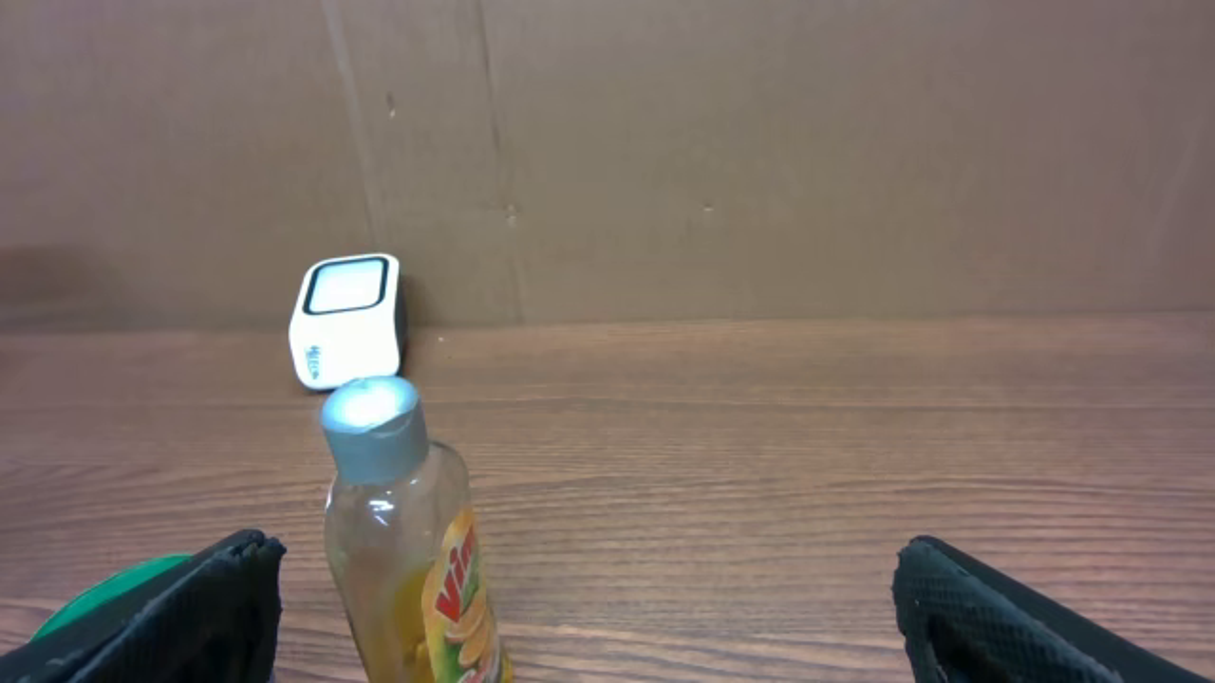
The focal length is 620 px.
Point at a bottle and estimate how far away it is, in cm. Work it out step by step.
Pixel: (403, 549)
Endpoints: (327, 555), (473, 522)
Size in pixels = √((473 - 327)² + (555 - 522)²) = 150 px
Real size ≈ 4.9 cm
Distance = focal length · real size / size in pixels = 620 · 4.9 / 150 = 20.3 cm
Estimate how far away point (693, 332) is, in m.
0.609
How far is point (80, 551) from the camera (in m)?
0.383
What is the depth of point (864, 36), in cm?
50.8
